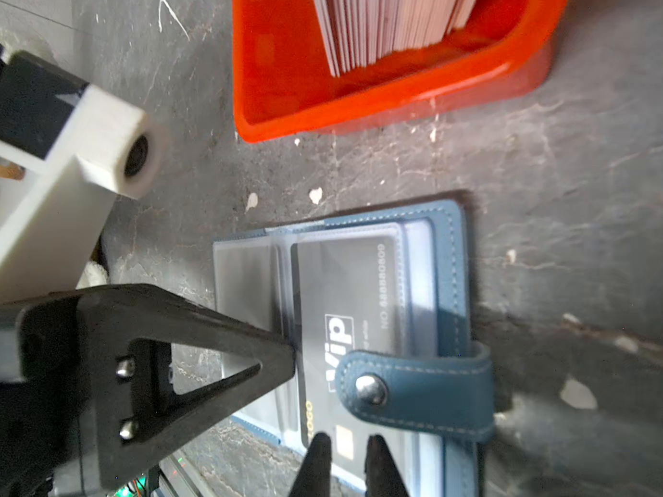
If the blue card holder located at (453, 275) were slid straight up to the top edge of the photo, would it still be in the left half?
No.
When the blue card holder located at (453, 275) is dragged toward the photo's centre, which side of it leads, left or right?
Left.
